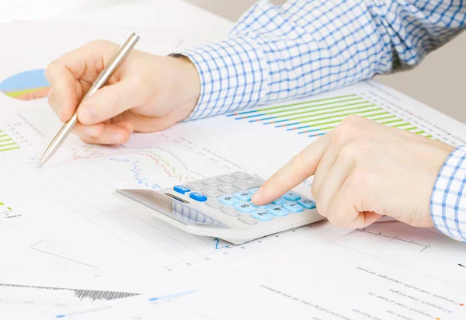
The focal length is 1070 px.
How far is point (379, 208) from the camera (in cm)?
69.5
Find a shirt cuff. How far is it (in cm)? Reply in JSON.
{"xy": [228, 75], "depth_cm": 92.1}
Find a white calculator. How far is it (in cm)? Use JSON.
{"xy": [225, 207], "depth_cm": 70.7}
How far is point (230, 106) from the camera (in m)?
0.91
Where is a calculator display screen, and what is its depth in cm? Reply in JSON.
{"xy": [172, 207], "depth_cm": 68.7}
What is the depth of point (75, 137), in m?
0.84
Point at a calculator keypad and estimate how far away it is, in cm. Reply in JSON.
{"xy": [240, 197], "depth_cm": 72.3}
